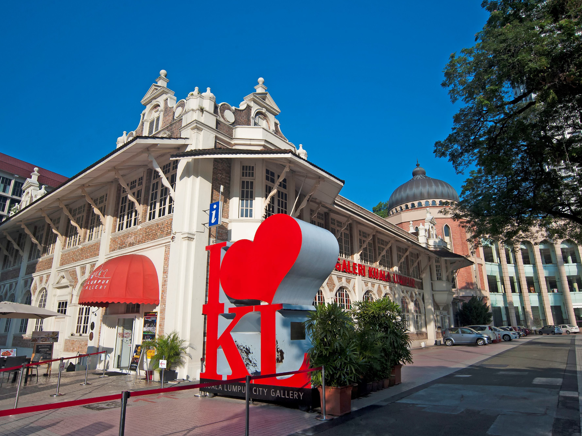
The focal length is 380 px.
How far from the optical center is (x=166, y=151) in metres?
14.3

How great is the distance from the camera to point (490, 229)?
537 inches

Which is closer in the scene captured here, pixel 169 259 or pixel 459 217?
pixel 169 259

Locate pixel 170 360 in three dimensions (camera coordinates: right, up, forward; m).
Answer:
(-3.69, -4.35, 11.59)

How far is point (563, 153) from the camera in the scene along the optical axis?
11.3 metres

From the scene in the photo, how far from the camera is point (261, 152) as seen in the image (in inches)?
514

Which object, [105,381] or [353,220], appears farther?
[353,220]

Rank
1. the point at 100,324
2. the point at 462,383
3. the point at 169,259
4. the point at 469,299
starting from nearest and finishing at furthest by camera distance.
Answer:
the point at 462,383, the point at 169,259, the point at 100,324, the point at 469,299

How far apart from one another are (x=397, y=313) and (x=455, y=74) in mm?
7798

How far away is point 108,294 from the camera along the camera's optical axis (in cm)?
1267

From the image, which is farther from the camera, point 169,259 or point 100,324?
point 100,324

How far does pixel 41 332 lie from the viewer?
57.0 feet

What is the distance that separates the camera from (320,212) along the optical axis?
20.2 m

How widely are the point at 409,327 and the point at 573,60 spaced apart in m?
21.7

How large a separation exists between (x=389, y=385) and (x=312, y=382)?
12.8ft

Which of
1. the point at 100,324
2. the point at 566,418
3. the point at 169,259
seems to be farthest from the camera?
the point at 100,324

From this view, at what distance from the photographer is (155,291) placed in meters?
13.4

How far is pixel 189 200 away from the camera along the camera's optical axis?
13.3m

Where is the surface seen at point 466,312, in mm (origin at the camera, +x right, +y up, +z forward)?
(17733, -9491, 37678)

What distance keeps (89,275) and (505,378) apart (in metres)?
15.8

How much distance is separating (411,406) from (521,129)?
28.1ft

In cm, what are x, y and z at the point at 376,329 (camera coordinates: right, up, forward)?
(248, -323, 1083)

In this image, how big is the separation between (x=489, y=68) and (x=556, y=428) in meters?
9.07
